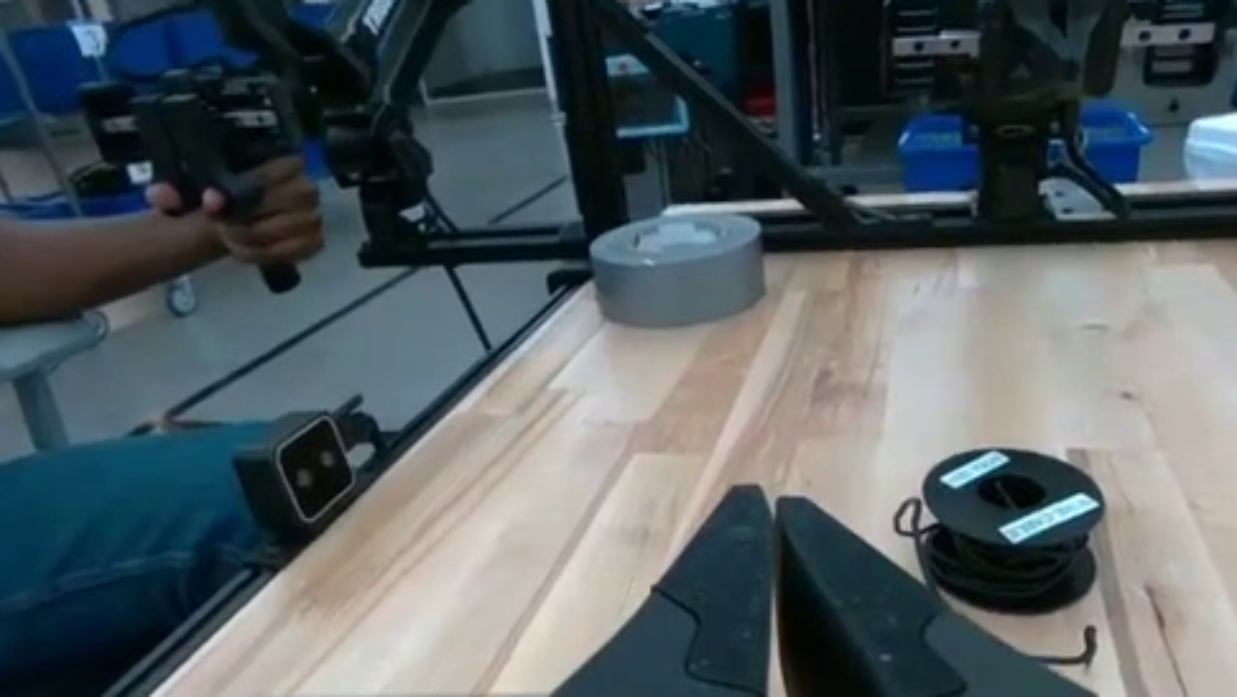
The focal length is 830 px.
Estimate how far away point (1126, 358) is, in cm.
48.7
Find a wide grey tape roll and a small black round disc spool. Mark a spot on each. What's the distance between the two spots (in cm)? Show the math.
Wide grey tape roll: at (677, 264), depth ≈ 59.5 cm
Small black round disc spool: at (1016, 504), depth ≈ 33.8 cm
Offset across the image ≈ 19.8 cm
Depth offset = 59.5 - 33.8 = 25.7 cm
Straight-line distance = sqrt(offset across the image^2 + depth offset^2) = sqrt(19.8^2 + 25.7^2) = 32.4 cm
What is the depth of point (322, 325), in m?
3.078
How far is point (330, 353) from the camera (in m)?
2.810
